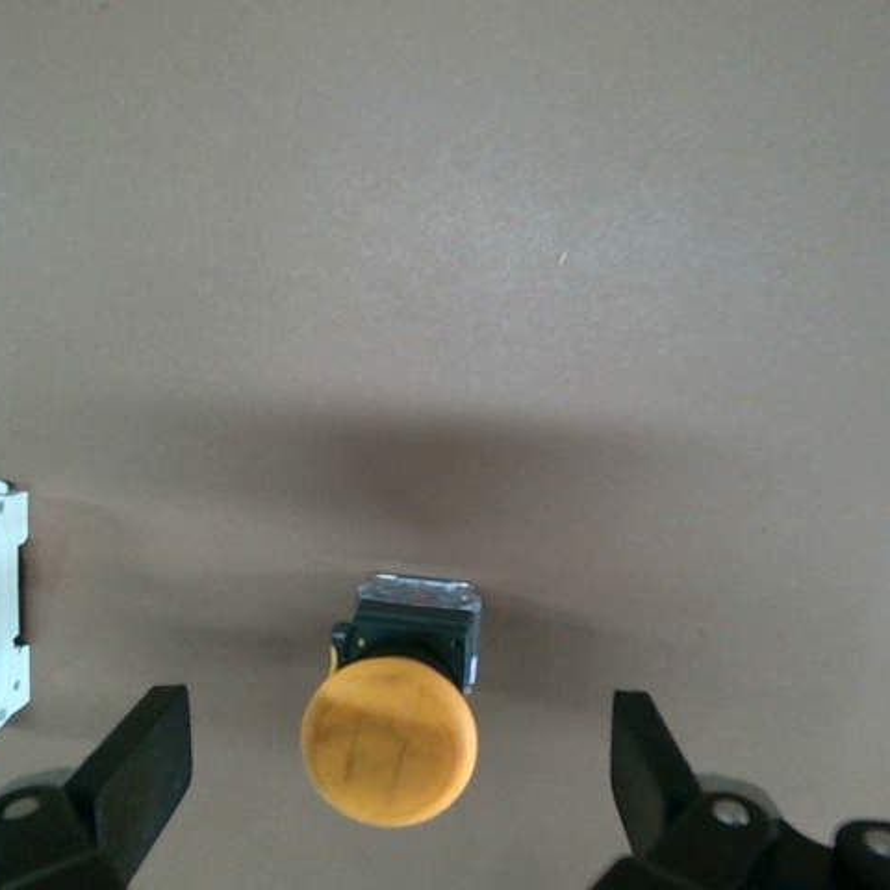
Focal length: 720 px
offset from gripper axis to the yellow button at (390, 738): 3 mm to the left / 2 mm down
